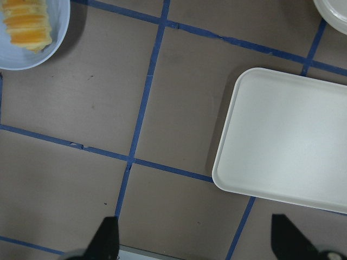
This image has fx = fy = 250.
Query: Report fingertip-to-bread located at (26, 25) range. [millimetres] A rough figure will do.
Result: 362 millimeters
